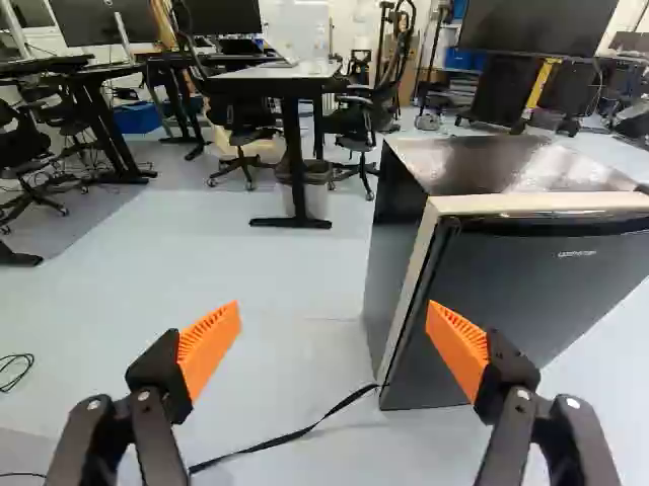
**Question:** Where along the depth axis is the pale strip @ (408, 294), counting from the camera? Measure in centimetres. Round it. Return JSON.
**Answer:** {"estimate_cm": 53}

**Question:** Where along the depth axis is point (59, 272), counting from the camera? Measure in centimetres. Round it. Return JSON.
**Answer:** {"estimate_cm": 138}

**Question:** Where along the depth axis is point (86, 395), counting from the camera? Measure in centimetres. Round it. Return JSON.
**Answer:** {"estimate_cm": 88}

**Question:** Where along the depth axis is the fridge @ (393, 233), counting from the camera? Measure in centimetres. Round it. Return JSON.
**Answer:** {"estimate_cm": 61}

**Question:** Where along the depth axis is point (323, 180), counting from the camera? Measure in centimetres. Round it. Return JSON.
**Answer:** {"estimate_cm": 153}

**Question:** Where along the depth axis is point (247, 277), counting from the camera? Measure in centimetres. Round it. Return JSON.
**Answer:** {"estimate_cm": 133}

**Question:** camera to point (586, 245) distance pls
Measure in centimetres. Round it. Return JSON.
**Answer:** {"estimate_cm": 38}

